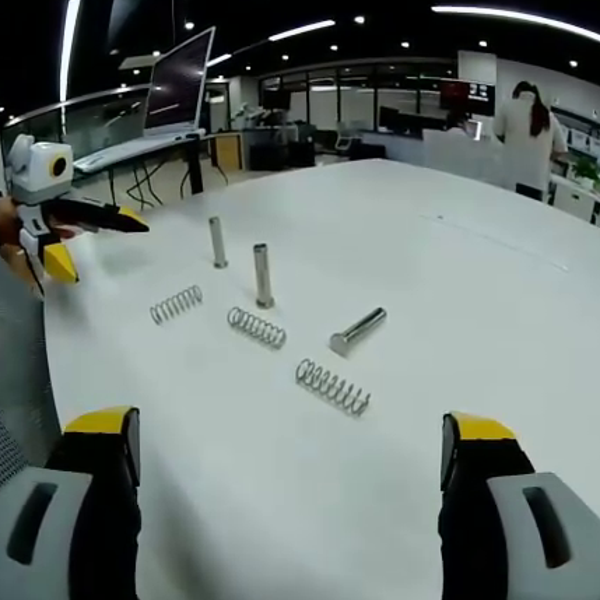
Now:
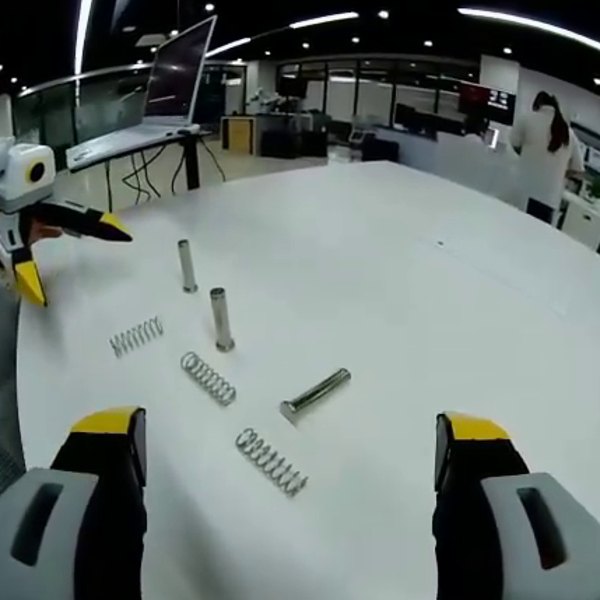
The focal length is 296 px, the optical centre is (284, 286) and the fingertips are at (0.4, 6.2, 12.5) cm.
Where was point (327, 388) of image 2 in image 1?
[371, 321]
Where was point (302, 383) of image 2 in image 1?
[346, 322]
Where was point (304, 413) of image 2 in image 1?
[353, 343]
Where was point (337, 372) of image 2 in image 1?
[376, 310]
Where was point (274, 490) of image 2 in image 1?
[340, 411]
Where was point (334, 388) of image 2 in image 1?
[375, 323]
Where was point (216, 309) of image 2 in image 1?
[258, 265]
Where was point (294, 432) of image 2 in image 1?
[346, 362]
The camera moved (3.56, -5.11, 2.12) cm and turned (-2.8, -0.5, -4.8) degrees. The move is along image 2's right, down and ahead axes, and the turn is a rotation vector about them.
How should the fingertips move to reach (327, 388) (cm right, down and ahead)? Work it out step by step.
Match in image 1: (371, 321)
Lens distortion: small
Corrected for the turn = (371, 321) rotated by (2.8, 0.5, 4.8) degrees = (371, 314)
Shift in y = 314 − 388 = -74 px
Pixels from centre = 314 − 286 = 28 px
Depth = (focal length × move down − pixels from centre × move ahead) / shift = (296 × (-5.11) − 28 × 2.12) / (-74) = (-1512.56 − 59.36) / (-74) = -1571.92 / (-74) = 21.2 cm
Right of the camera ≈ 3.3 cm
Down from the camera ≈ 7.6 cm
Offset = (right, down, depth) − fingertips = (3.3, 7.6, 21.2) − (0.4, 6.2, 12.5) = (2.9, 1.4, 8.7) cm
Would the fingertips close on that exact spot? no
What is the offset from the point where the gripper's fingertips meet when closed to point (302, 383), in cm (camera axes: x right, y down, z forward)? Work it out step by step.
Match in image 1: (346, 322)
Lens distortion: small
Corrected for the turn = (346, 322) rotated by (2.8, 0.5, 4.8) degrees = (346, 313)
Shift in y = 313 − 383 = -70 px
Pixels from centre = 313 − 286 = 27 px
Depth = (focal length × move down − pixels from centre × move ahead) / shift = (296 × (-5.11) − 27 × 2.12) / (-70) = (-1512.56 − 57.24) / (-70) = -1569.8 / (-70) = 22.4 cm
Right of the camera ≈ 1.5 cm
Down from the camera ≈ 7.7 cm
Offset = (right, down, depth) − fingertips = (1.5, 7.7, 22.4) − (0.4, 6.2, 12.5) = (1.1, 1.5, 9.9) cm
Would the fingertips close on that exact spot? no
